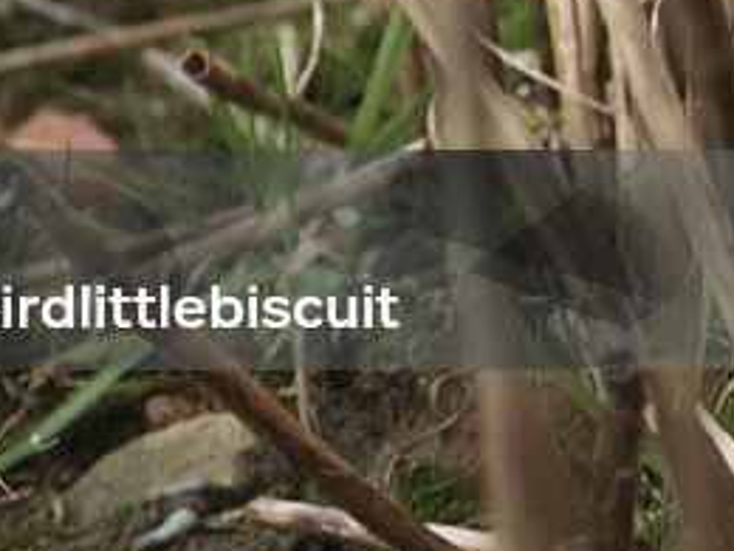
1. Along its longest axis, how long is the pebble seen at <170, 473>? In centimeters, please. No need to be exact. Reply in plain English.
Around 3 cm, longest side.
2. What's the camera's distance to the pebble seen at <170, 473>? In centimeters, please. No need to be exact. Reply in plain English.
Its depth is about 65 cm.
